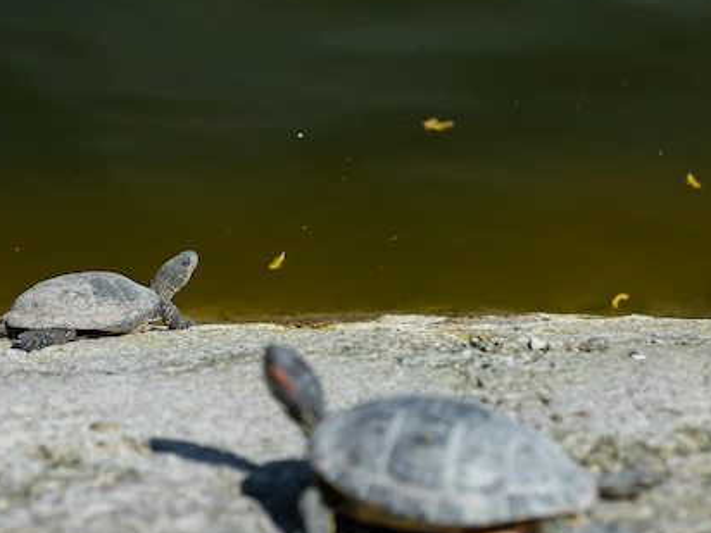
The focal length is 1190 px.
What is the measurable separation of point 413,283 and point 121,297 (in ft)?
6.03

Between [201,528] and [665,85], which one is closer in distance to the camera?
[201,528]

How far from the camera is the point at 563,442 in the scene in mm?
3591

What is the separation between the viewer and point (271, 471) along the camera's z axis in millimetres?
3417

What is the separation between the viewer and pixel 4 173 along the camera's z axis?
314 inches

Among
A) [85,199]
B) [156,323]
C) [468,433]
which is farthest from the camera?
[85,199]

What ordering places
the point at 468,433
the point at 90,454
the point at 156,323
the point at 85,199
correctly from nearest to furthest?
the point at 468,433 → the point at 90,454 → the point at 156,323 → the point at 85,199

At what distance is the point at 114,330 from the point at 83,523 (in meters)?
2.83

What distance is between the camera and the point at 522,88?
8.88 m

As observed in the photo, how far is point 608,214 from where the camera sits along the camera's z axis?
7.59m

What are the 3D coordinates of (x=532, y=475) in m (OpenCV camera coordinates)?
(0.42, 0.50, 2.85)

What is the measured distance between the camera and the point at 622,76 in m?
9.08

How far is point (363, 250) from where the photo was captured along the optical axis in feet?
23.6

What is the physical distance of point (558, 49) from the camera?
932 centimetres

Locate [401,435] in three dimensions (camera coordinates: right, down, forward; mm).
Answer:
(112, 413, 2907)

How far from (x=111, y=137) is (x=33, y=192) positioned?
738 mm

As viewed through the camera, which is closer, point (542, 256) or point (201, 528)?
point (201, 528)

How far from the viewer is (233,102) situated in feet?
28.2

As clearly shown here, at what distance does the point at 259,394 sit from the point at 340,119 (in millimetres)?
4588

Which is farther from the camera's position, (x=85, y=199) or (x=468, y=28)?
(x=468, y=28)

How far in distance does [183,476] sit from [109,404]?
2.32 ft

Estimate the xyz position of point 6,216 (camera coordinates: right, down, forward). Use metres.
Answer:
(-2.24, -0.32, 7.59)

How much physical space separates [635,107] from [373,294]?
9.79 ft
